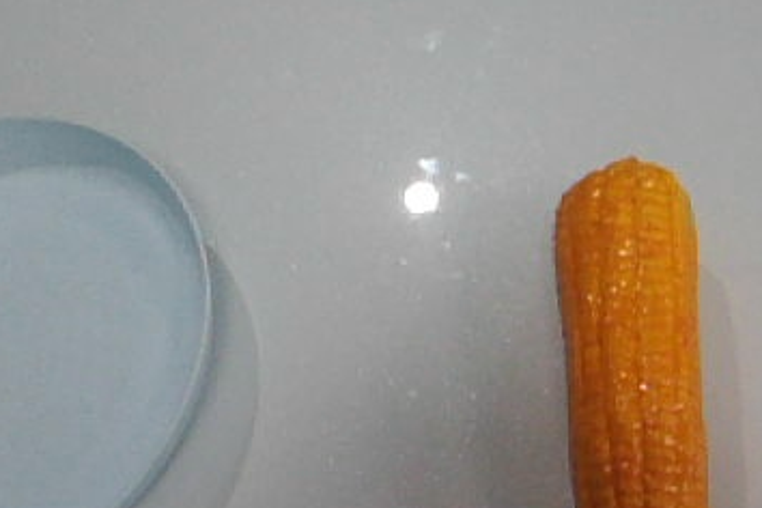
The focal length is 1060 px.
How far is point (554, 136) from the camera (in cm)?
38.2
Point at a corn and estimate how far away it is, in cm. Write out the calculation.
Pixel: (625, 222)
Edge pixels: (569, 388), (700, 382)
Apparent span = sqrt((700 - 569)**2 + (388 - 382)**2) = 131 px
True span ~ 3.7 cm
Distance from the camera = focal length * true span / apparent span = 1060 * 3.7 / 131 = 29.9 cm
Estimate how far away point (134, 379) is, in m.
0.372
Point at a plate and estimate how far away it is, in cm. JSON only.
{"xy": [7, 283], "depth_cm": 39.7}
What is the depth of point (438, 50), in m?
0.405
